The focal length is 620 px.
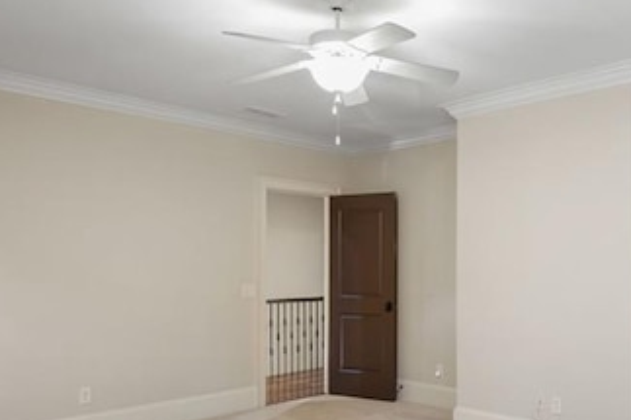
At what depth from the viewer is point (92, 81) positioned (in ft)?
16.6

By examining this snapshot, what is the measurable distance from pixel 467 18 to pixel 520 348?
2.47 metres

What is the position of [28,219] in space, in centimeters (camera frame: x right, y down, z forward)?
(-204, 10, 504)

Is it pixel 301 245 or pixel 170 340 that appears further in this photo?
pixel 301 245

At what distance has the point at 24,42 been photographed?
4250mm

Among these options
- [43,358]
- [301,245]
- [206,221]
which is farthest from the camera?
[301,245]

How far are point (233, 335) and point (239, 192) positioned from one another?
134 centimetres

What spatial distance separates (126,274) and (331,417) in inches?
83.5

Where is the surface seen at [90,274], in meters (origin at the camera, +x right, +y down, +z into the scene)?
(-1.71, 0.53, 5.28)

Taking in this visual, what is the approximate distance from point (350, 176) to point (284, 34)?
3.32 meters

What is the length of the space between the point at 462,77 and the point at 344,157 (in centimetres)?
275

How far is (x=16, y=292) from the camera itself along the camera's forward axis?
495cm

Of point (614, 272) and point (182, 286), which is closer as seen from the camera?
point (614, 272)

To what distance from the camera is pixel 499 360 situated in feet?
15.1

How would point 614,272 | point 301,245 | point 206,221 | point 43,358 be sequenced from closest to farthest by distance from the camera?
1. point 614,272
2. point 43,358
3. point 206,221
4. point 301,245

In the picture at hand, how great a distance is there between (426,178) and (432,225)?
0.49m

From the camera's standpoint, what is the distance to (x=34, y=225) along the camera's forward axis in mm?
5058

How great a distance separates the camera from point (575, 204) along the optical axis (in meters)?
4.18

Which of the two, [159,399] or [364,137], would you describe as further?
[364,137]

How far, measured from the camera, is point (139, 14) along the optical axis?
3.68 metres

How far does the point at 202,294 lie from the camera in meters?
5.84

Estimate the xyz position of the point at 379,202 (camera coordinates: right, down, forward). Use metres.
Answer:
(0.69, -0.07, 6.48)

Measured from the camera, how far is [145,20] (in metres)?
3.75
